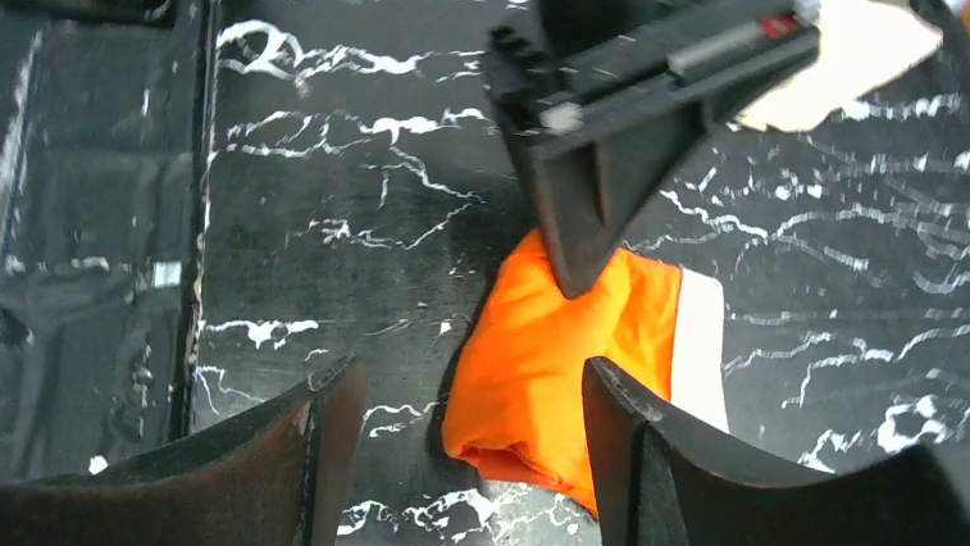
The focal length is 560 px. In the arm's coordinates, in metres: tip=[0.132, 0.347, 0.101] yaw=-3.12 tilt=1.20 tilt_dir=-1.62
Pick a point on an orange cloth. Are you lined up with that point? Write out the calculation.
Orange cloth: pixel (513, 424)
Where the gripper would land if it went straight down: (443, 404)
Offset right in the picture ≈ 0.023 m
Offset up in the picture ≈ -0.009 m
Picture right, in the arm's axes = (cos(yaw), sin(yaw)) = (cos(-3.12), sin(-3.12)) = (-1.000, -0.022)
Picture up, in the arm's axes = (-sin(yaw), cos(yaw)) = (0.022, -1.000)
Move = offset right * picture right + offset up * picture up = 0.023 * (-1.000, -0.022) + (-0.009) * (0.022, -1.000) = (-0.023, 0.008) m
Target = tip + move = (0.132, 0.347) + (-0.023, 0.008) = (0.109, 0.355) m
Length of the move = sqrt((-0.023)^2 + 0.008^2) = 0.024 m
Lined up (within 0.02 m)? 0.024 >= 0.02, so no
